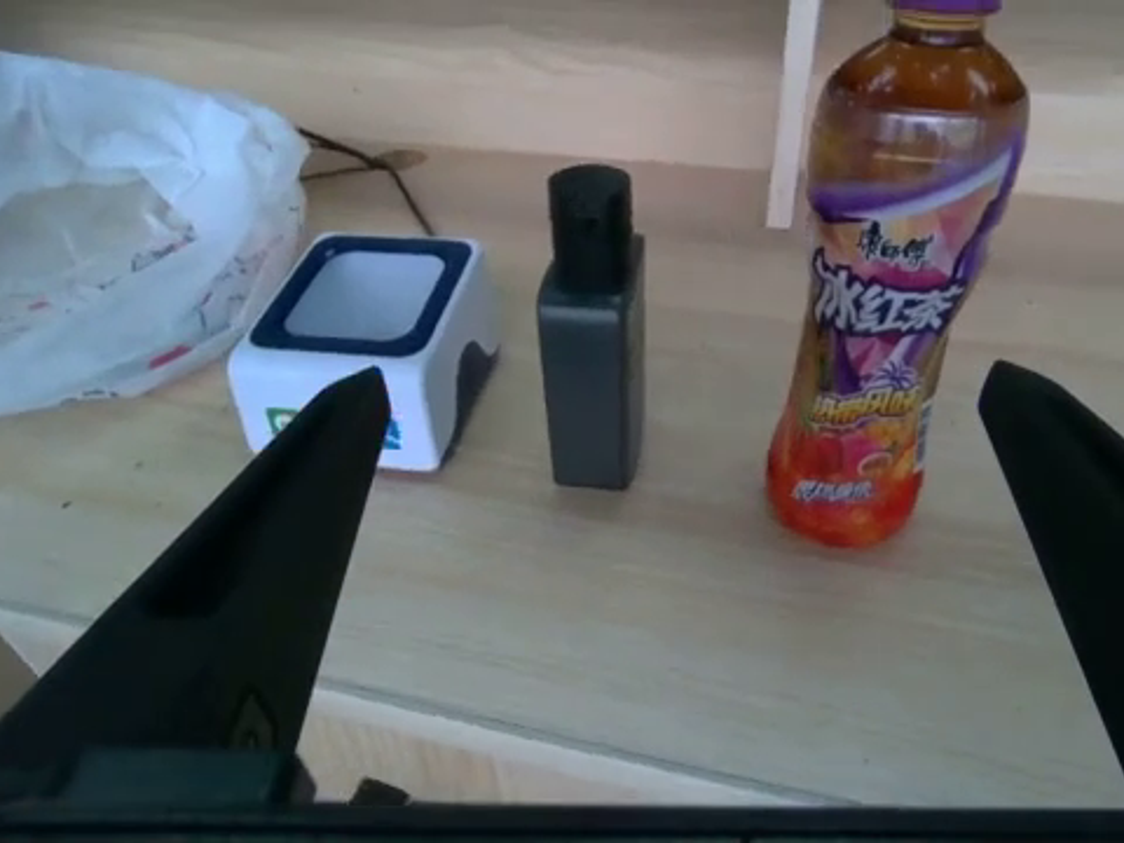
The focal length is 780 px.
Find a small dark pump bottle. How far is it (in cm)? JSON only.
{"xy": [588, 329], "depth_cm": 29.0}
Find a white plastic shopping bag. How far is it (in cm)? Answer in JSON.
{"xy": [62, 223], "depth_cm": 56.5}
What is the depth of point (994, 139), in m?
0.214
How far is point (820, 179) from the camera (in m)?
0.240
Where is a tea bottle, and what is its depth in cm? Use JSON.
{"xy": [895, 277], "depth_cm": 23.9}
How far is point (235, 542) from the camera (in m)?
0.084
